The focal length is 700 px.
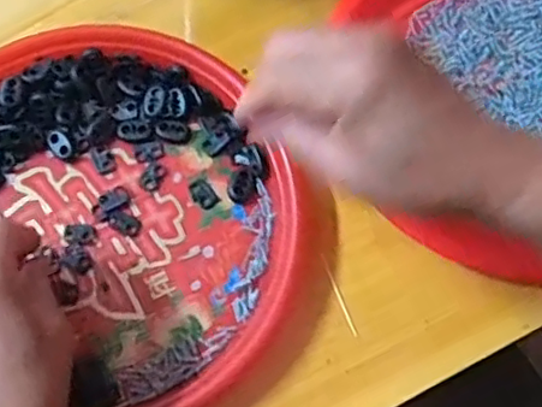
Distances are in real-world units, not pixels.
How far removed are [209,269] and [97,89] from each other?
13.2cm

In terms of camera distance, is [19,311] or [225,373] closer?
[19,311]

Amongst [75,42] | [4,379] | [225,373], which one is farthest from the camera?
[75,42]

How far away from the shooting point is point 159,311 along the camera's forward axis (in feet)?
1.300

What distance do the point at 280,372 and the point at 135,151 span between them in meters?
0.155

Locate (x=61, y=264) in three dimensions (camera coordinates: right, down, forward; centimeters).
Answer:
(-12.0, 3.5, 39.8)

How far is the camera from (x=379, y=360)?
40.4cm

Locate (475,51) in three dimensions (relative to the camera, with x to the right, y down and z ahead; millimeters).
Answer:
(132, -99, 463)

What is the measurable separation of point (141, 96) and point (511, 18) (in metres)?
0.251

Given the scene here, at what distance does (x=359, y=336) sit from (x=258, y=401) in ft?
0.221

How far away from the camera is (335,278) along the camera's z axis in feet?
1.354

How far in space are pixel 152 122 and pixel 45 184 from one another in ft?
0.245

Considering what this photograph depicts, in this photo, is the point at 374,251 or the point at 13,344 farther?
the point at 374,251

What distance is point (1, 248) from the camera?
1.027ft

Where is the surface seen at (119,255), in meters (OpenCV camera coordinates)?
(-0.088, 0.030, 0.404)

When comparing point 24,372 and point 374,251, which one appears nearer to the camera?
point 24,372

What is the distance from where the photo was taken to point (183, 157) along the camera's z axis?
1.398 ft

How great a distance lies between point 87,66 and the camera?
1.398ft

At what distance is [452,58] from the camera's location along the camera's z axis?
0.460 meters

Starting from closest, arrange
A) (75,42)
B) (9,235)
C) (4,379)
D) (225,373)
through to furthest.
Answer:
(4,379), (9,235), (225,373), (75,42)

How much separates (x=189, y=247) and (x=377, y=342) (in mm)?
119

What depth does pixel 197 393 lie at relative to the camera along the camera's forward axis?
38.1 cm

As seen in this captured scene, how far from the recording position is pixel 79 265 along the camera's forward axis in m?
0.399
